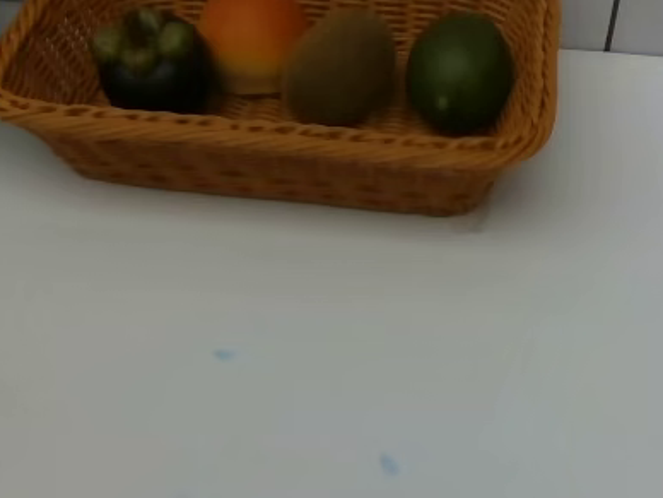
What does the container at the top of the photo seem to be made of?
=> Woven wicker or rattan-like material
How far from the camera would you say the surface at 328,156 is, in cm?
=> Approximately 52.0 centimeters.
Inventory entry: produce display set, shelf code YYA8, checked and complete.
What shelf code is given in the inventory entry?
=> YYA8
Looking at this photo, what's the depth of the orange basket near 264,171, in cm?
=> Approximately 55.7 centimeters.
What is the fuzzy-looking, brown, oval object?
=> It looks like a kiwi fruit.
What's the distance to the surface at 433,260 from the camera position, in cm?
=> Approximately 55.0 centimeters.
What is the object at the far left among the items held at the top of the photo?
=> A mangosteen
